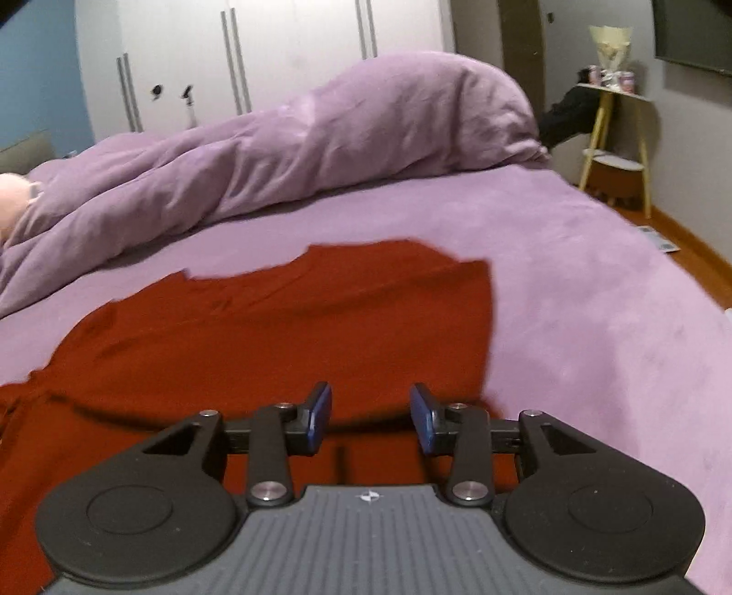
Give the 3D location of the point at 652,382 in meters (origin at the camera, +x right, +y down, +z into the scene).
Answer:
(0.186, 0.047, 0.170)

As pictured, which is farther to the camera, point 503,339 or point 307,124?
point 307,124

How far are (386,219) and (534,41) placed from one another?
3134 millimetres

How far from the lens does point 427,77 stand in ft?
1.50

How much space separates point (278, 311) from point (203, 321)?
0.07m

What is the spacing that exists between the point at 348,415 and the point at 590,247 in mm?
302

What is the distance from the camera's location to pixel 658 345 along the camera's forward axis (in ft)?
0.63

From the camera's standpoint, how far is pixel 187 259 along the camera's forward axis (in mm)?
433

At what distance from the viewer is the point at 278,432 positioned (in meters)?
0.08

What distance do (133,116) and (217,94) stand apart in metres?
0.68

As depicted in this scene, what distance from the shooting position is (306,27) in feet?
4.80

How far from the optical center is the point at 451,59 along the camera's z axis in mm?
461

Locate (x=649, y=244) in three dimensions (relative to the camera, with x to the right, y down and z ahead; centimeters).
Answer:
(32.6, -8.1, 30.2)

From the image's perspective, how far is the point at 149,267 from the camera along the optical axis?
0.45 metres

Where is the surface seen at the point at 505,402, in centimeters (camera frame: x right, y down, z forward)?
(8.0, 5.4, 19.3)

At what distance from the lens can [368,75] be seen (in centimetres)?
48.6

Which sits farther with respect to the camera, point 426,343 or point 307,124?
point 307,124

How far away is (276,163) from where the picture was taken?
48.8 cm

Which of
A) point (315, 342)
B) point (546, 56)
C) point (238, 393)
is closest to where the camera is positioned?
point (238, 393)

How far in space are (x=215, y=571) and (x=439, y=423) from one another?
7.4 cm

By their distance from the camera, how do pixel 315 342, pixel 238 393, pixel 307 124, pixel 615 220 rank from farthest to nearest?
pixel 307 124 → pixel 615 220 → pixel 315 342 → pixel 238 393

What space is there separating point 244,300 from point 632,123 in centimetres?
217.2

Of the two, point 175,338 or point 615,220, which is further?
point 615,220
